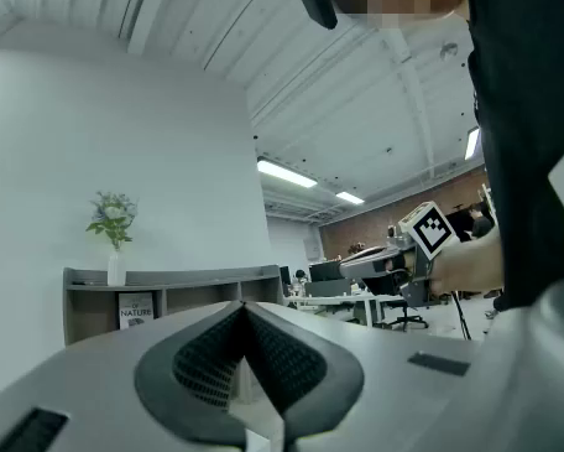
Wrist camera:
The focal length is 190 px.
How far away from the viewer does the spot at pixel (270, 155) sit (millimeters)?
About 2779 mm.
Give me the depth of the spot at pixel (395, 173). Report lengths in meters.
About 4.13 m.
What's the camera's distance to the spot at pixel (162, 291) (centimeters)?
About 53 cm.
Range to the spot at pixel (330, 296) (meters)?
About 2.91 m.
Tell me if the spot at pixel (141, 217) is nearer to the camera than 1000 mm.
Yep.
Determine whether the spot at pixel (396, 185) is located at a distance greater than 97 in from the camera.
Yep.
